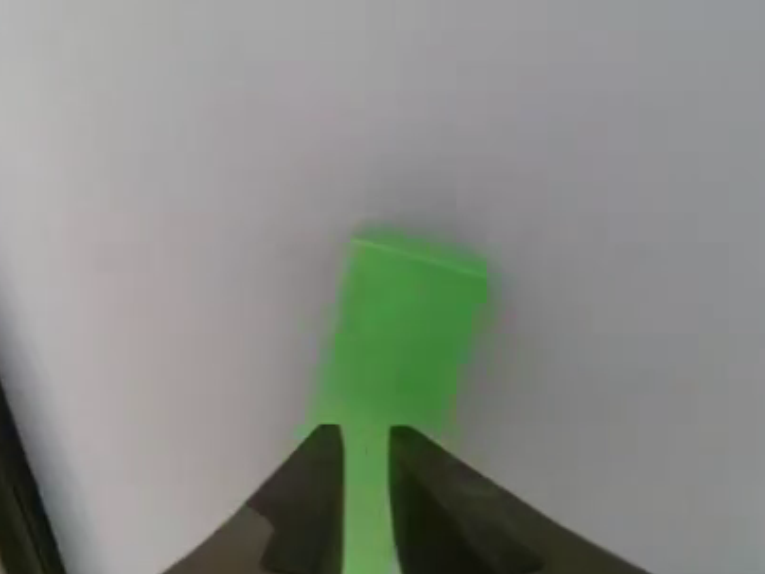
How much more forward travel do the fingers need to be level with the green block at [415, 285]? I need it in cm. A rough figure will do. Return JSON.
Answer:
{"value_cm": 2}
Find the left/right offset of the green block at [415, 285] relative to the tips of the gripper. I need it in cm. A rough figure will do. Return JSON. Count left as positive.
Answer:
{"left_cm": -1}
